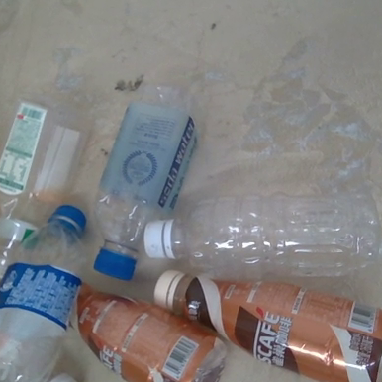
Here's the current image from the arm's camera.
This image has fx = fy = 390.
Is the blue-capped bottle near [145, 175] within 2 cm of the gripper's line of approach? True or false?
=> false
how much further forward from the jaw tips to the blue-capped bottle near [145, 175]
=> roughly 21.8 cm
